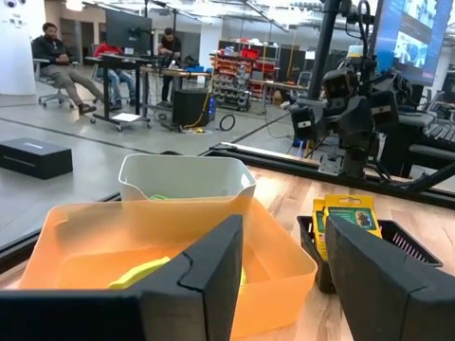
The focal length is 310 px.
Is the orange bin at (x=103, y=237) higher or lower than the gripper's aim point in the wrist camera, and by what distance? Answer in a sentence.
In the gripper frame, the vertical correction needed to align with the orange bin at (x=103, y=237) is 14.8 cm down.
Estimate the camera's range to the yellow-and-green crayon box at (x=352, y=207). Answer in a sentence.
Seen from the camera, the yellow-and-green crayon box at (x=352, y=207) lies at a depth of 41.3 cm.
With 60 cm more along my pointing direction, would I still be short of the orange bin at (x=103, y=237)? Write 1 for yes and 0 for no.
0
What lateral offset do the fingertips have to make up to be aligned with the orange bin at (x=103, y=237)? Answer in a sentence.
The left/right gap between the gripper fingers and the orange bin at (x=103, y=237) measures 20.1 cm left.
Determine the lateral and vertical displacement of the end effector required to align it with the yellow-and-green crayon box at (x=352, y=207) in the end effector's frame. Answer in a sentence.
Aligning the claw with the yellow-and-green crayon box at (x=352, y=207) in gripper coordinates takes 11.7 cm right and 12.9 cm down.
